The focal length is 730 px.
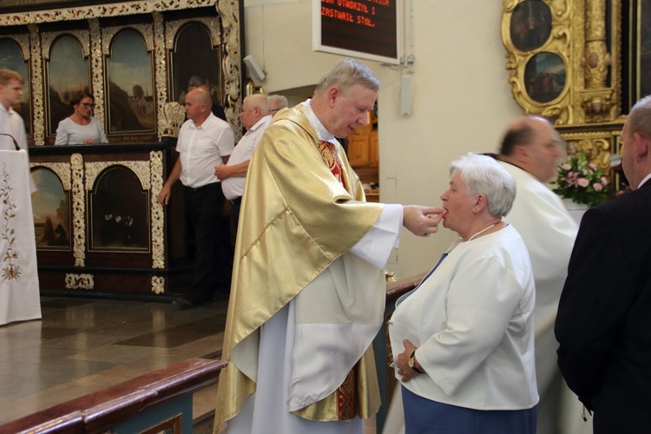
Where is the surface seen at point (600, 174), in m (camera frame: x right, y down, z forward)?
(2.27, -0.35, 6.03)

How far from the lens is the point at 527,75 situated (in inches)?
258

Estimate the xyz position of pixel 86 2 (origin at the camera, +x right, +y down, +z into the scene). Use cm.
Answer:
(-256, -230, 782)

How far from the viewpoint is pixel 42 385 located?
379 centimetres

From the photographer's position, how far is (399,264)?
24.1ft

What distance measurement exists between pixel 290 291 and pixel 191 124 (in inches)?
158

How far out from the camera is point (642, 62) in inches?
243

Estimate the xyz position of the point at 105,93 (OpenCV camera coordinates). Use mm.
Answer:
(-2496, -1403, 8281)

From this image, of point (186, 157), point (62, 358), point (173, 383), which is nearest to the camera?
point (173, 383)

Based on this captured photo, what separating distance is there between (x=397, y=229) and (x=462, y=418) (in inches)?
29.5

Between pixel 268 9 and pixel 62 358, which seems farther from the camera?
pixel 268 9

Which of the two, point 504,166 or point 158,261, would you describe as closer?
point 504,166

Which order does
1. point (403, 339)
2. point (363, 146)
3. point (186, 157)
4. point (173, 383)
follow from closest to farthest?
point (173, 383) → point (403, 339) → point (186, 157) → point (363, 146)

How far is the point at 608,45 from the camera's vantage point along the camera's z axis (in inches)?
246

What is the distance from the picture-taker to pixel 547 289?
112 inches

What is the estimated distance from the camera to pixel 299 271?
270cm

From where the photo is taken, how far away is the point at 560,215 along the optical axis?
9.37 ft

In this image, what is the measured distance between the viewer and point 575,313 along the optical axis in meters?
1.83

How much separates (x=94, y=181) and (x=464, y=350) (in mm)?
5534

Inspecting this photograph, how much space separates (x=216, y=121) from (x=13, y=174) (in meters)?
1.72

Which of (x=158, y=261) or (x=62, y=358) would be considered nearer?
(x=62, y=358)

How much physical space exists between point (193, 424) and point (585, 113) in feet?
14.5

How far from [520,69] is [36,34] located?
5.48m
